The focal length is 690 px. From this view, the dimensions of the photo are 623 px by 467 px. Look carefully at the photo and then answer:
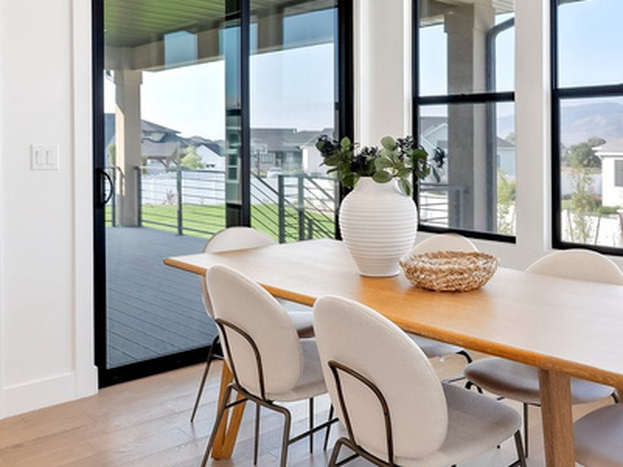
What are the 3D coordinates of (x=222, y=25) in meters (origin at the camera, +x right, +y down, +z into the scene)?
(-0.50, -1.21, 3.91)

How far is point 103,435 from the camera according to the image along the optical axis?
302 centimetres

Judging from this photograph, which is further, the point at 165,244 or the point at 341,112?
the point at 341,112

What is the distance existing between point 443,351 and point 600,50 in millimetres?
1855

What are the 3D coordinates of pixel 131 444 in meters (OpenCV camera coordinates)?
(-0.70, 0.81, 2.92)

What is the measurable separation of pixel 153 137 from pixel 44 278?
2.95 feet

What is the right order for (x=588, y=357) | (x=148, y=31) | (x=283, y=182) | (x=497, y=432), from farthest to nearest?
(x=283, y=182) > (x=148, y=31) > (x=497, y=432) > (x=588, y=357)

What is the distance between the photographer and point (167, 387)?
359cm

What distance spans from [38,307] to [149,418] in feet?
2.35

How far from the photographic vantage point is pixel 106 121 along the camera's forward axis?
3.51 m

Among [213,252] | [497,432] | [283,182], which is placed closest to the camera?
[497,432]

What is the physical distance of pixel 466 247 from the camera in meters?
2.54

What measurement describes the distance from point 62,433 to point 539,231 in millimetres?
2516

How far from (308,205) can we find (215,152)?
764 mm

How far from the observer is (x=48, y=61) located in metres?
3.19

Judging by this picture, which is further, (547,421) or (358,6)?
(358,6)

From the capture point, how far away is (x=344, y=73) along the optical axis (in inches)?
178

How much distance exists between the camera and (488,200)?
13.5 feet

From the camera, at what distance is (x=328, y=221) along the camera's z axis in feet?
15.0

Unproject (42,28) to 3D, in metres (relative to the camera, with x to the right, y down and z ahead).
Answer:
(-1.21, -0.95, 3.16)

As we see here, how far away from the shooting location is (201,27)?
12.6ft

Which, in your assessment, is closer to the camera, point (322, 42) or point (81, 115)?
point (81, 115)

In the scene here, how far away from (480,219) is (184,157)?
1804 millimetres
